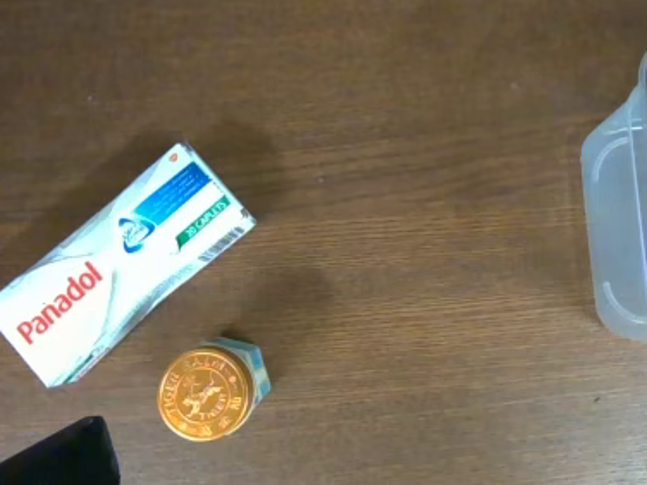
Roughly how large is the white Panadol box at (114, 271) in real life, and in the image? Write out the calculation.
Physical size ~ 12.1 cm
Opposite edges: (18, 352), (219, 183)
Apparent size = sqrt((219 - 18)**2 + (352 - 183)**2) = 263 px
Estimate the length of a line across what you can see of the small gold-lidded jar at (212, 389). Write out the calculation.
Physical size ~ 3.8 cm
Opposite edges: (199, 348), (227, 433)
Apparent size = sqrt((227 - 199)**2 + (433 - 348)**2) = 89 px
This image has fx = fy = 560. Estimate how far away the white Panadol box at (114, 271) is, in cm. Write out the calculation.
Depth = focal length * physical size / apparent size = 560 * 12.1 / 263 = 25.8 cm
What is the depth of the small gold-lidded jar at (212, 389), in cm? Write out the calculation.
Depth = focal length * physical size / apparent size = 560 * 3.8 / 89 = 23.9 cm
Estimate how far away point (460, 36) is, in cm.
30.8
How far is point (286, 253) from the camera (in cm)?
29.3
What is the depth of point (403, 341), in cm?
29.1
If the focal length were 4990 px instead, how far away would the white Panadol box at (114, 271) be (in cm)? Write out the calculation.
Depth = focal length * physical size / apparent size = 4990 * 12.1 / 263 = 229.6 cm
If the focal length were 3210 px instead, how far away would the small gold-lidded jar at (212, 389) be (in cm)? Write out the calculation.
Depth = focal length * physical size / apparent size = 3210 * 3.8 / 89 = 137.1 cm
